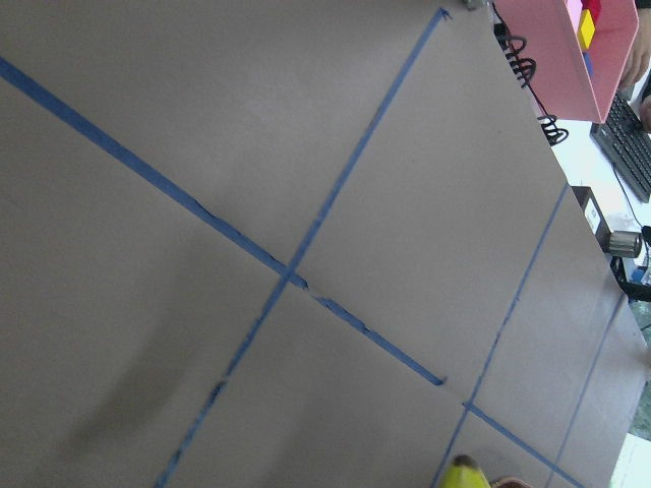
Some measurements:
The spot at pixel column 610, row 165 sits 113.7 cm from the camera.
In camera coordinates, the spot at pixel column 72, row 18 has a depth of 29.2 cm.
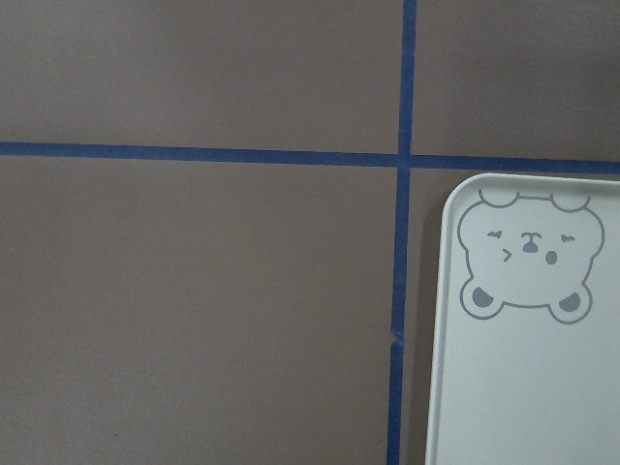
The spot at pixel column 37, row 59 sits 34.1 cm from the camera.
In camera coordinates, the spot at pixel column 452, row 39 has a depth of 33.9 cm.
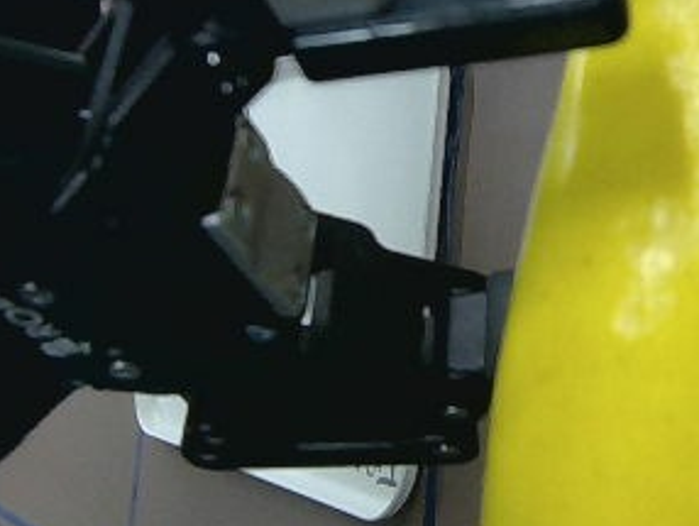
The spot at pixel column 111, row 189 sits 17.2 cm from the camera.
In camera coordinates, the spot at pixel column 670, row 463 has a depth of 12.1 cm.
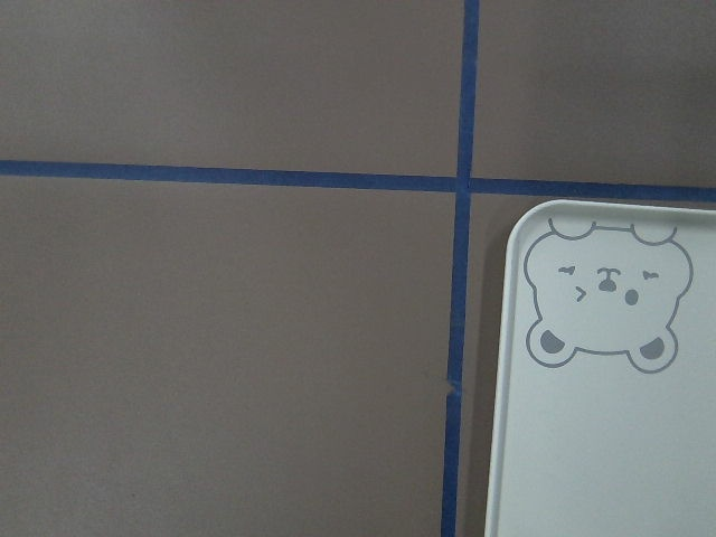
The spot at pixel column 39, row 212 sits 34.6 cm from the camera.
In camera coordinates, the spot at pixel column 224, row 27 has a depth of 34.1 cm.
